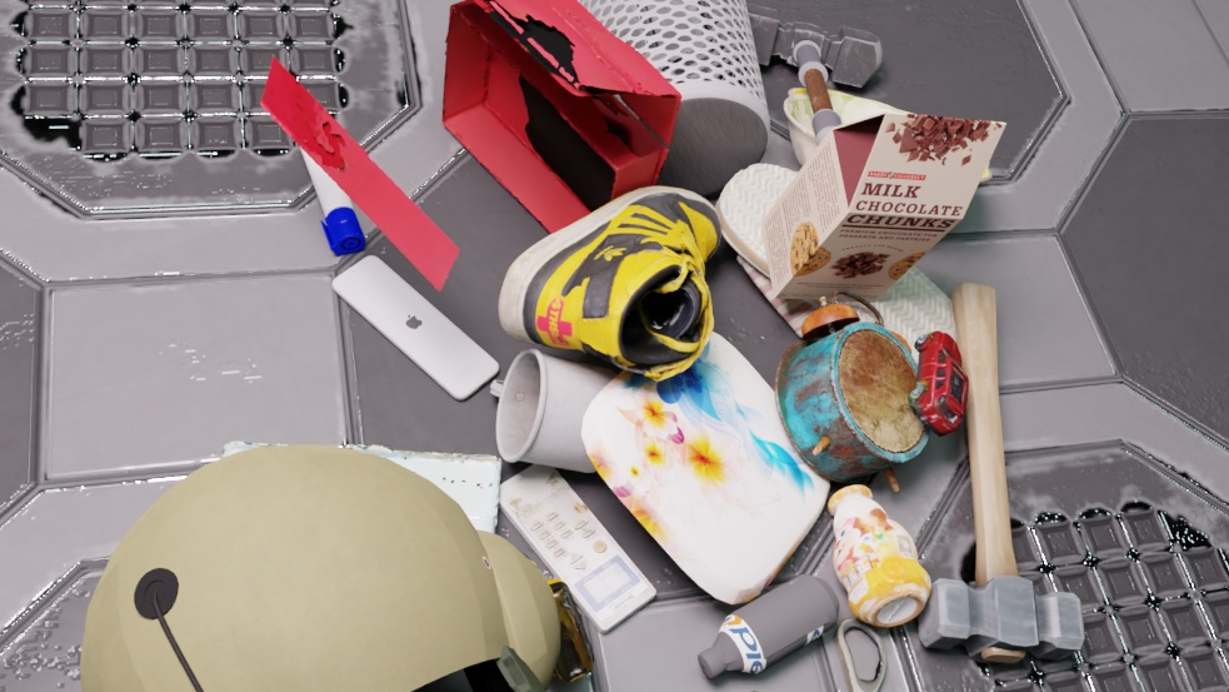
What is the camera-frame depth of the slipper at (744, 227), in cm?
98.8
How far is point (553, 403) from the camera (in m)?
0.820
